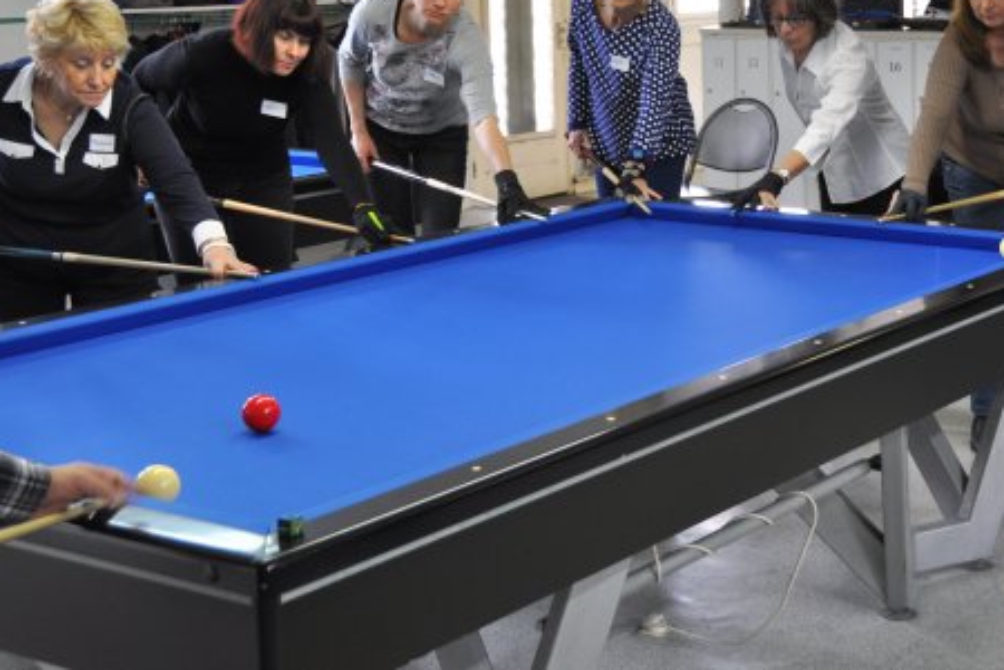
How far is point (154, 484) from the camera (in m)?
1.734
